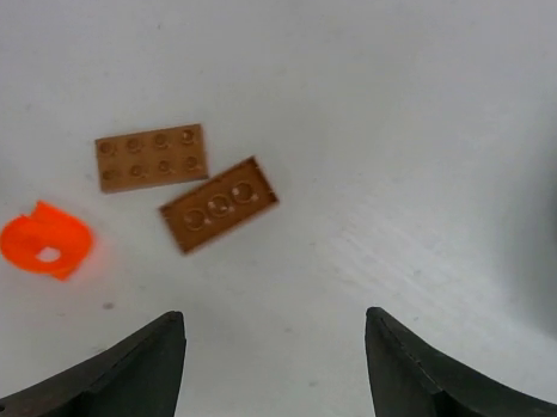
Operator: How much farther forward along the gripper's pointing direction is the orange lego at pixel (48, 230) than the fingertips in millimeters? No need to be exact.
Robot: 109 millimeters.
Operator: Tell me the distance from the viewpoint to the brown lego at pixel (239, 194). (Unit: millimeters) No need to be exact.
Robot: 278 millimeters.
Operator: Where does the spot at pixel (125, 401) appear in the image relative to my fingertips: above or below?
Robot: Below.
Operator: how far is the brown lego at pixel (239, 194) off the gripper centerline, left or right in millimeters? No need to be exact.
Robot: 25 millimeters to the left.
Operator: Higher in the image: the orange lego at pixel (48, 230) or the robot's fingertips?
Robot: The orange lego at pixel (48, 230).
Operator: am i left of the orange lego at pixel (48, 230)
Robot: No.
